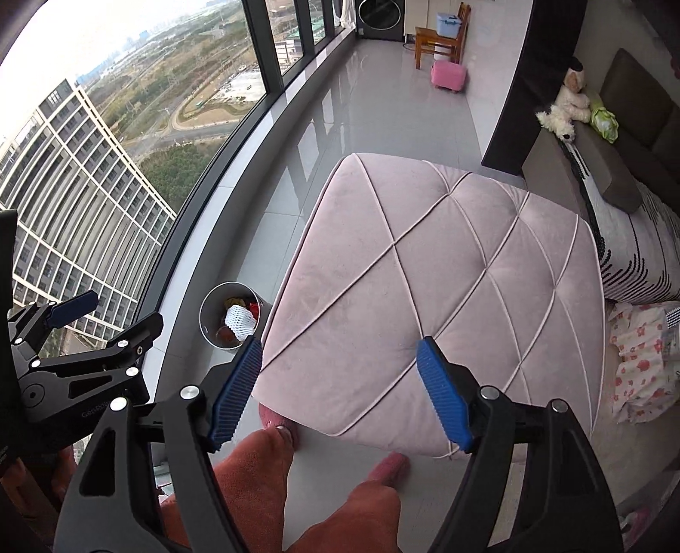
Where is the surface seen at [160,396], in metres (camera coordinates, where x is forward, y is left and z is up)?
(0.738, 0.660, -0.442)

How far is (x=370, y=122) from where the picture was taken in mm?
1458

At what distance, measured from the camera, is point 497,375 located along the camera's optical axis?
27.1 cm

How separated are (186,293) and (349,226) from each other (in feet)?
2.549

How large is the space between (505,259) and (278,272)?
2.820 ft

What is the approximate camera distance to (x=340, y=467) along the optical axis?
0.729m

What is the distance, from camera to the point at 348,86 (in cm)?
170.8

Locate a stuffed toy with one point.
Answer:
(563, 103)

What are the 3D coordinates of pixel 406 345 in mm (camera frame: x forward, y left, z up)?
(300, -78, -82)

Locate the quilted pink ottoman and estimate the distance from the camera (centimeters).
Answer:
(426,306), 31.7 centimeters

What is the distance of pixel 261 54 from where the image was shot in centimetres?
108.6

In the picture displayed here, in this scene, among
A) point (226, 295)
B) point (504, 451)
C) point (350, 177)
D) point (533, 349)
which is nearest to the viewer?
point (504, 451)

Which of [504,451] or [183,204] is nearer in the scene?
[504,451]

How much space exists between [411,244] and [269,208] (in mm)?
974

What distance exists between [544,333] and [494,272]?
0.119 metres

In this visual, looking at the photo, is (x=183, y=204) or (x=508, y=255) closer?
(x=508, y=255)

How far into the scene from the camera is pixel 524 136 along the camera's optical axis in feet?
3.318

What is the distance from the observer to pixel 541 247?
0.342m

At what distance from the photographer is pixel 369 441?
0.258m
